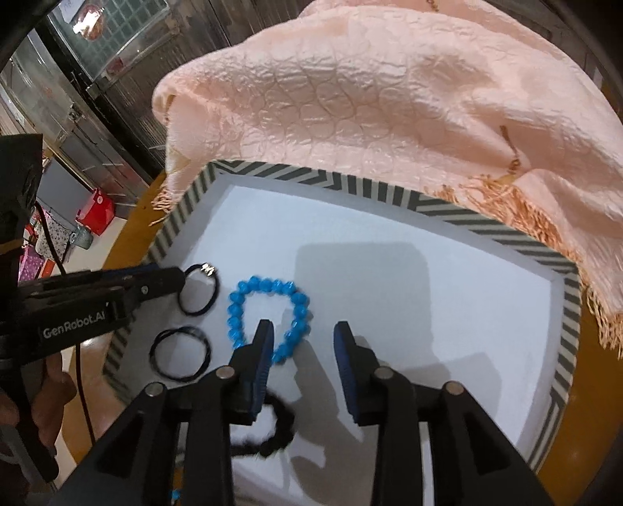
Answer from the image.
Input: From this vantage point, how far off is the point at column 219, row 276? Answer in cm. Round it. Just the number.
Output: 19
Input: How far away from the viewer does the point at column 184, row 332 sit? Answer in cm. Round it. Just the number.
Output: 17
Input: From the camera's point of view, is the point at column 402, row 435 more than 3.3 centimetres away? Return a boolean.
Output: true
